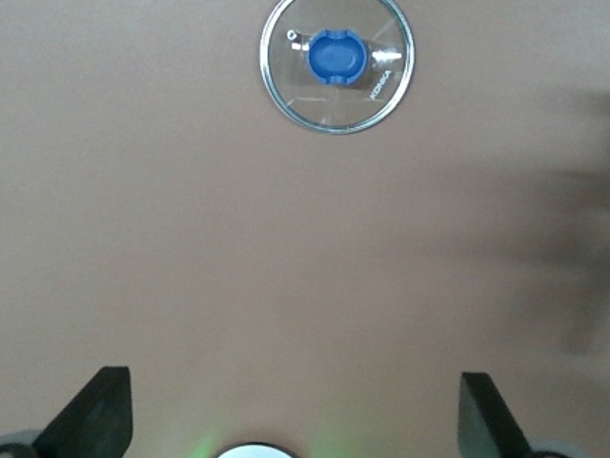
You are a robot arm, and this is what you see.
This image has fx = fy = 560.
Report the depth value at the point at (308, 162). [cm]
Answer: 66 cm
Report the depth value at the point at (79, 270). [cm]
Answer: 72 cm
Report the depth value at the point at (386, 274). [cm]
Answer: 69 cm
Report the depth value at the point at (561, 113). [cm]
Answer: 62 cm
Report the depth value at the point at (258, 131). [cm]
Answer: 65 cm
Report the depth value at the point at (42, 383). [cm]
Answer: 77 cm
